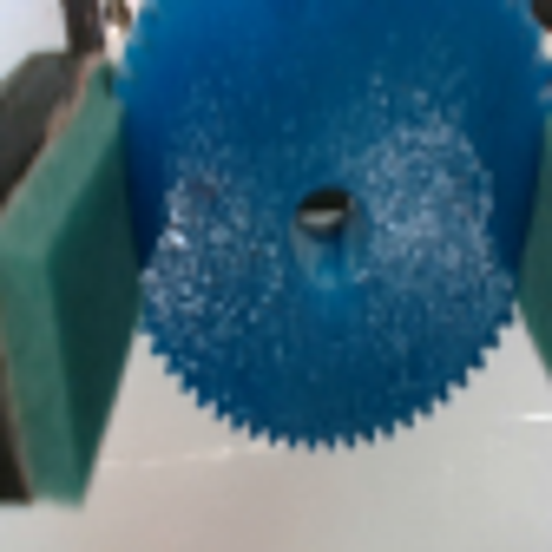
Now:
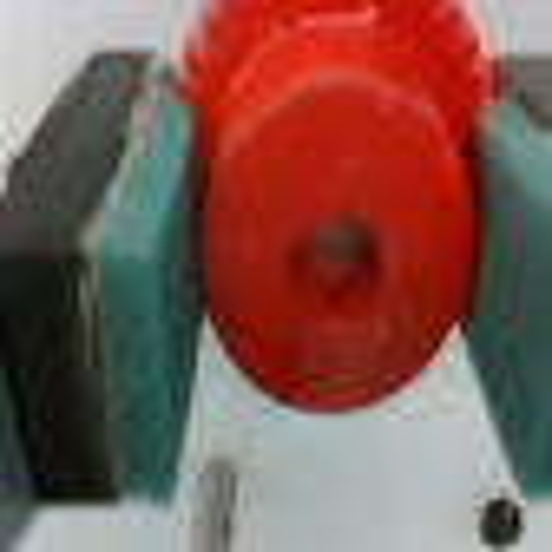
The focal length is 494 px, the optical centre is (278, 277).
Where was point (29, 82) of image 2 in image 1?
out of view
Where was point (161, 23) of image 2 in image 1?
out of view
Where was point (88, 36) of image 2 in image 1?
out of view
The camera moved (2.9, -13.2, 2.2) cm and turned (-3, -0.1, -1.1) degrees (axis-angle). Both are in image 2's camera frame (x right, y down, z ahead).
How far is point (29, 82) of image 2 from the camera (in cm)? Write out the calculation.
In image 1: out of view, so can't triangulate
Estimated depth ≈ 18.6 cm
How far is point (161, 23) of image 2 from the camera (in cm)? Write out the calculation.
In image 1: out of view, so can't triangulate
Estimated depth ≈ 18.1 cm
